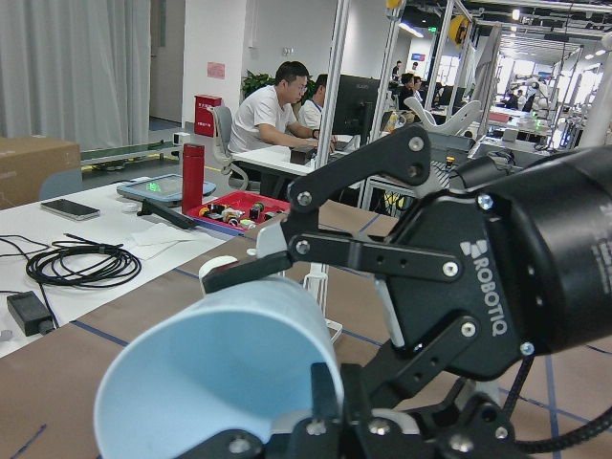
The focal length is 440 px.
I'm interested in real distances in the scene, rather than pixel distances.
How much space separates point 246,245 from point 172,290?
0.27 meters

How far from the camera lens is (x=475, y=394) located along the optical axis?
192mm

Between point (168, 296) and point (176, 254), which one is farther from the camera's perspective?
point (176, 254)

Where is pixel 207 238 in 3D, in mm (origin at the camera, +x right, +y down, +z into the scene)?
(-286, 20, 1263)

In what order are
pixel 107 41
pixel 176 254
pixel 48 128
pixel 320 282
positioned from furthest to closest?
pixel 107 41 > pixel 48 128 > pixel 176 254 > pixel 320 282

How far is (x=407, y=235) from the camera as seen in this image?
0.579 ft

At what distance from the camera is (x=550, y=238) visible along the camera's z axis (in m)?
0.16

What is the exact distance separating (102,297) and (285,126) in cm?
234.3

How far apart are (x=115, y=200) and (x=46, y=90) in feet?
9.29

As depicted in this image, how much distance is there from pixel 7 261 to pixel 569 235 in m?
1.14

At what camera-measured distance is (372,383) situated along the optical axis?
0.18 meters

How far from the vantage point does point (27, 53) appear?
3409 mm

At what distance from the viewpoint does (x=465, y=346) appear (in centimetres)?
17.5

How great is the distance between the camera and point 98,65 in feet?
13.03

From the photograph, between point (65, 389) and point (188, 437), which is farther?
point (65, 389)

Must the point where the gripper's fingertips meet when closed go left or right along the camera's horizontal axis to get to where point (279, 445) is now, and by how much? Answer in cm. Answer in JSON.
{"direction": "left", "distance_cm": 2.0}

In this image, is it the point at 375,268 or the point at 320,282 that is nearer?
the point at 375,268

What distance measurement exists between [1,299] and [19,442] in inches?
18.53

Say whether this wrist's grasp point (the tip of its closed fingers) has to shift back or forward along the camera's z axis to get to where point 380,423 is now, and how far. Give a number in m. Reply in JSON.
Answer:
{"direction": "back", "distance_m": 0.047}

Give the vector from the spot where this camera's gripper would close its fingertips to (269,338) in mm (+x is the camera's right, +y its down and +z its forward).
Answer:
(-31, -5, 55)

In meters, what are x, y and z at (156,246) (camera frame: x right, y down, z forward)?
(-0.401, 0.039, 1.170)

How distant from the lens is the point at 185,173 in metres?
1.37

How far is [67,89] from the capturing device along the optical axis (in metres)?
3.77

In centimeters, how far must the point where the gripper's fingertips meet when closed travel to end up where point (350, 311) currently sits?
70.5

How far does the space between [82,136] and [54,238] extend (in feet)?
10.87

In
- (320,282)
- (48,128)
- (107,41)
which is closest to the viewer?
(320,282)

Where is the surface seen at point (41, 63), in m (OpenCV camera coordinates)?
(-2.129, -1.340, 3.526)
